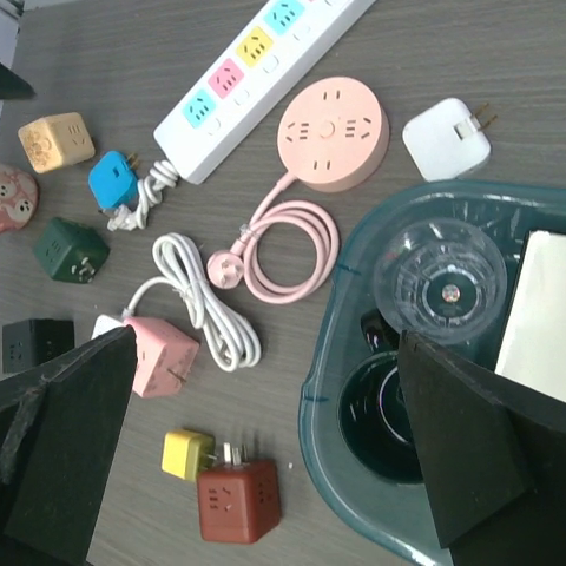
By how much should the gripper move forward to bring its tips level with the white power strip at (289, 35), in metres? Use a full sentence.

The approach depth from the fingertips to the white power strip at (289, 35) is about 0.389 metres.

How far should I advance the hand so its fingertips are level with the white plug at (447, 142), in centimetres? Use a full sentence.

Moving straight along its axis, the tool tip reaches the level of the white plug at (447, 142) after 25.2 centimetres.

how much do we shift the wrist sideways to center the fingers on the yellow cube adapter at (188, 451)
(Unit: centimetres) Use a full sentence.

The sideways correction needed to align the end effector with the yellow cube adapter at (188, 451) is 7.9 centimetres left.

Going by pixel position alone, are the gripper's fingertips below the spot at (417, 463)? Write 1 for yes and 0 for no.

0.

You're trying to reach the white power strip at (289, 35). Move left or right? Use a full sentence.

In this image, the white power strip at (289, 35) sits on the gripper's right.

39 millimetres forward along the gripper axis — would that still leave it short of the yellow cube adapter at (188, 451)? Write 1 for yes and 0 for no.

1

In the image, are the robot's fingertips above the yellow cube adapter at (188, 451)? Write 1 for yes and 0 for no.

1.

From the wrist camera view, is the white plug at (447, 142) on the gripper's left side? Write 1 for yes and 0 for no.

0

